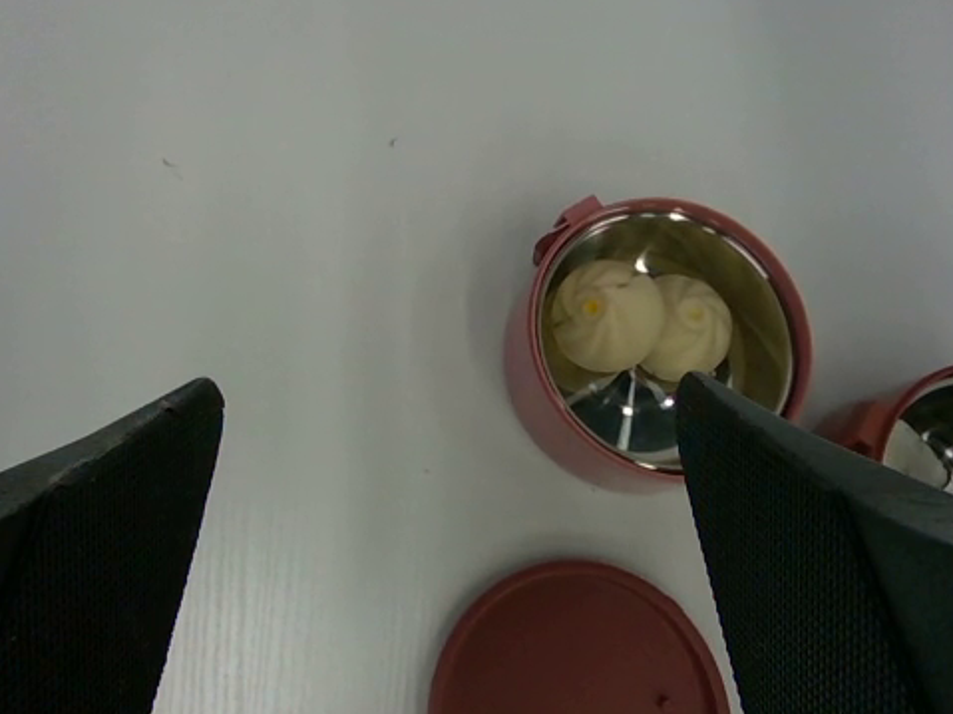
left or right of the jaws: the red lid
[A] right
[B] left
A
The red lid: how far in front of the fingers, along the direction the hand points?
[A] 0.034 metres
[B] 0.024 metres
B
